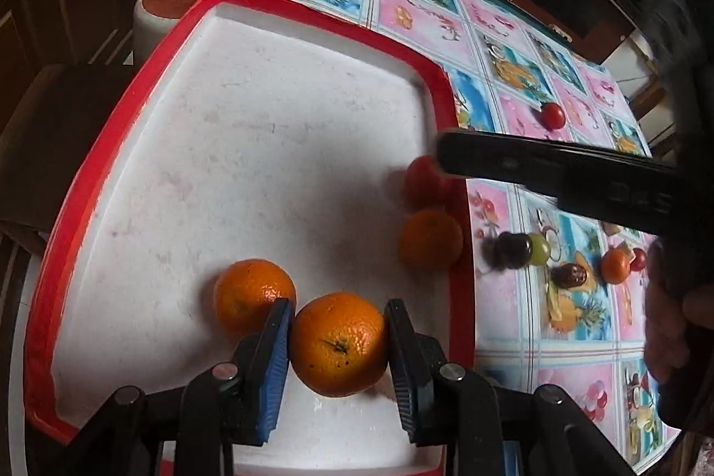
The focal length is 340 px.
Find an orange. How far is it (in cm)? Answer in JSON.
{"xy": [340, 343], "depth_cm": 10.0}
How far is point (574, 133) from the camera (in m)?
0.36
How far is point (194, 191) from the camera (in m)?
0.17
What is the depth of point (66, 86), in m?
0.47
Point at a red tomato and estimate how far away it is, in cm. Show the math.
Pixel: (425, 182)
Edges: (405, 170), (445, 201)
Apparent size = √((445 − 405)² + (201 − 170)²) = 51 px
Actual size ≈ 3.2 cm
Depth = focal length × actual size / apparent size = 340 × 3.2 / 51 = 21.3 cm
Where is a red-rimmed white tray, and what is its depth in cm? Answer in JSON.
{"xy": [69, 201], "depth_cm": 11.1}
